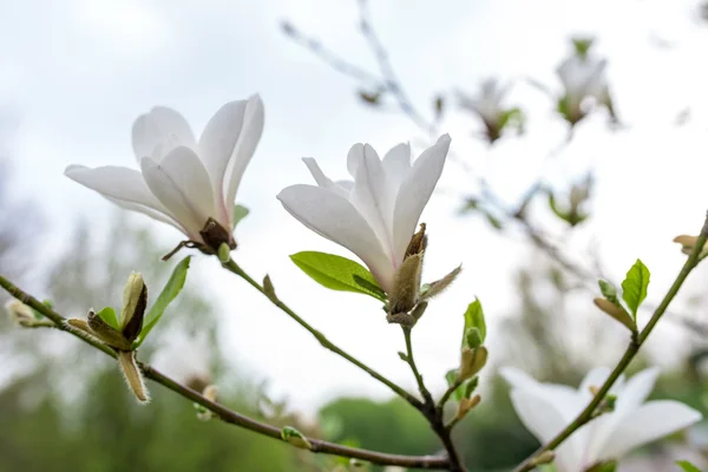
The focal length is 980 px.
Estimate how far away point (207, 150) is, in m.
0.49
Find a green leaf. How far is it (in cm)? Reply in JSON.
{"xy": [338, 273], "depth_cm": 47.6}
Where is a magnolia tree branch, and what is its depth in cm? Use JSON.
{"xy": [321, 335], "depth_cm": 47.8}
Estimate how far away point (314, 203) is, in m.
0.44
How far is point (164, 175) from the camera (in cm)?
47.7
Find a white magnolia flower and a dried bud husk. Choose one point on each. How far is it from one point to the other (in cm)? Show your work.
White magnolia flower: at (183, 169), depth ≈ 48.0 cm
Dried bud husk: at (133, 306), depth ≈ 46.3 cm
Difference across the image ≈ 6.9 cm
Depth difference = 48.0 - 46.3 = 1.7 cm
Distance = √(difference across the image² + depth difference²) = √(6.9² + 1.7²) = 7.1 cm
